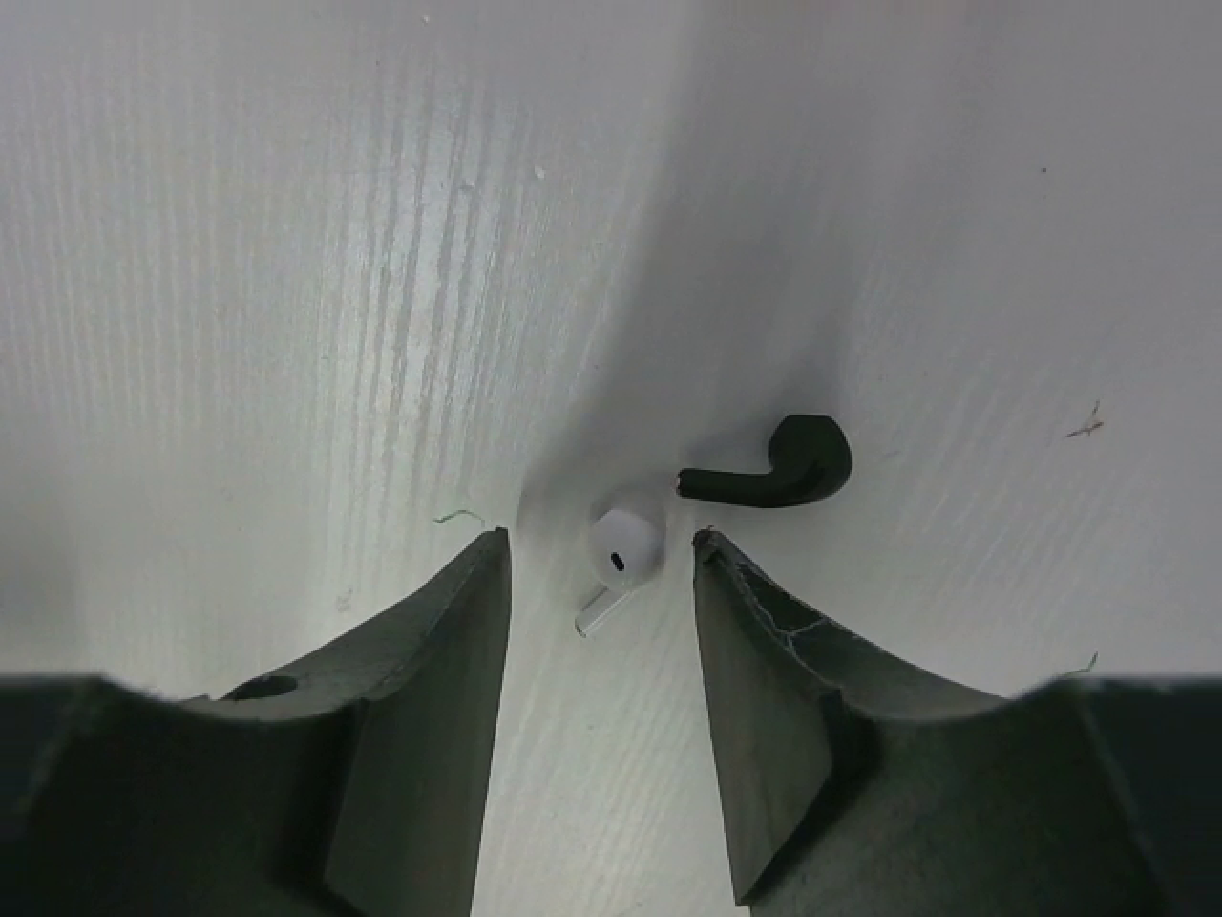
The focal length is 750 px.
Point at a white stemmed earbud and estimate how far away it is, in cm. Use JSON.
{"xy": [625, 543], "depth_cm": 15.4}
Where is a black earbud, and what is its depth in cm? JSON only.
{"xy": [808, 447], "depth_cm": 13.6}
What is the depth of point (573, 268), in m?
0.13
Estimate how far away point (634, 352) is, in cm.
13.9
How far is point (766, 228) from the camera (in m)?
0.13
